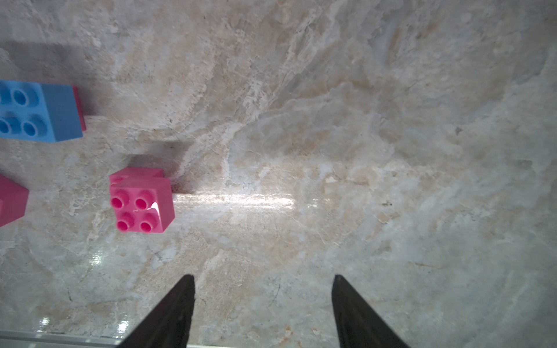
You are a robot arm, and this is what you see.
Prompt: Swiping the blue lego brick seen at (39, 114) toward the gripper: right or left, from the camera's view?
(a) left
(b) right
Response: b

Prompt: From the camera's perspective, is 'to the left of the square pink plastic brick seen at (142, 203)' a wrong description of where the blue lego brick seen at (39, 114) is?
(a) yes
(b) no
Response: b

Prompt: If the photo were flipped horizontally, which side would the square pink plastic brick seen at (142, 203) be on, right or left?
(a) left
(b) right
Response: b

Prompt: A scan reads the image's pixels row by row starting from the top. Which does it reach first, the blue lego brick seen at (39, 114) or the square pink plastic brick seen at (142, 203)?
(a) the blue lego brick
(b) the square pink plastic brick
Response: a

